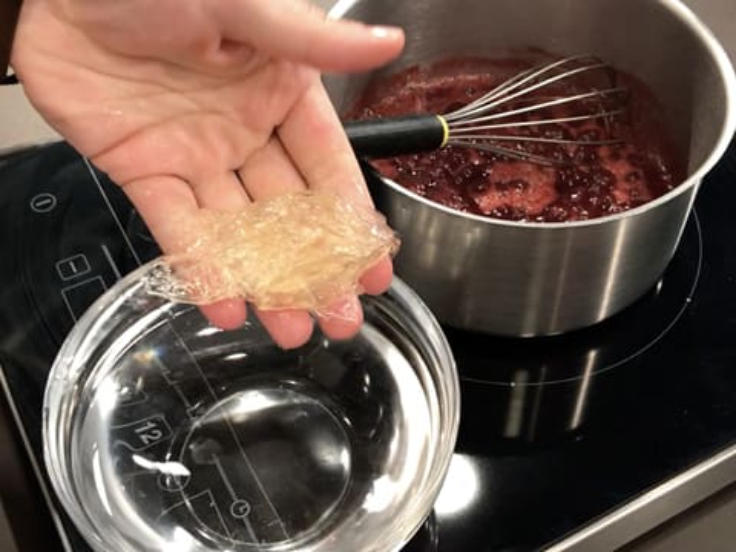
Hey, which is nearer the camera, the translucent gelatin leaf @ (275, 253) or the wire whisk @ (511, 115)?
I'd say the translucent gelatin leaf.
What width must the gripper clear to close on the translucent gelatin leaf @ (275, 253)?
5.0 cm, roughly.
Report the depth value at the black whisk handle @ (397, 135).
Close to 71.2 cm.
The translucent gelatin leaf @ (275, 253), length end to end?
11.8 cm end to end.
